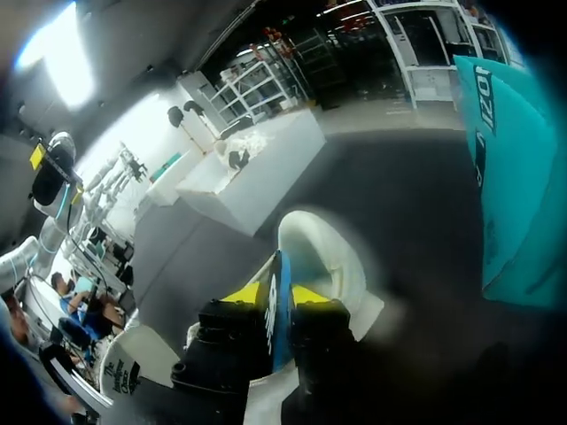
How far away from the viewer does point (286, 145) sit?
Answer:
33.9 centimeters
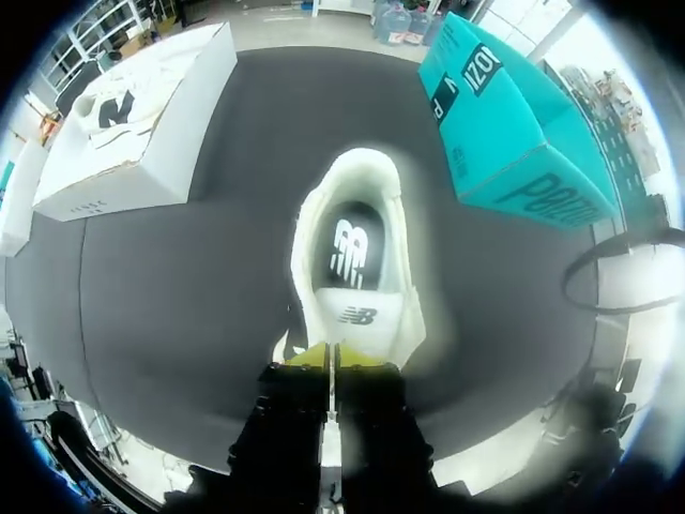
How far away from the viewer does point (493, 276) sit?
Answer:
25.4 centimeters
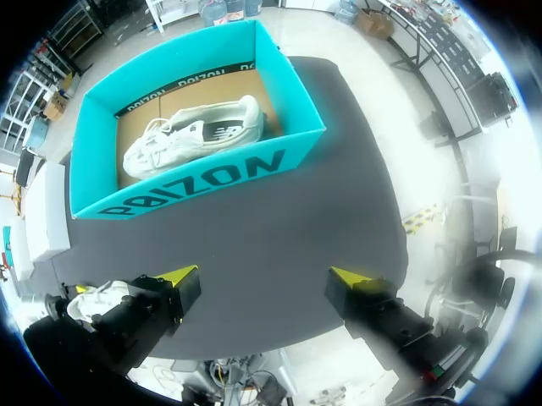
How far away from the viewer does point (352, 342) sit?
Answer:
105.3 centimeters
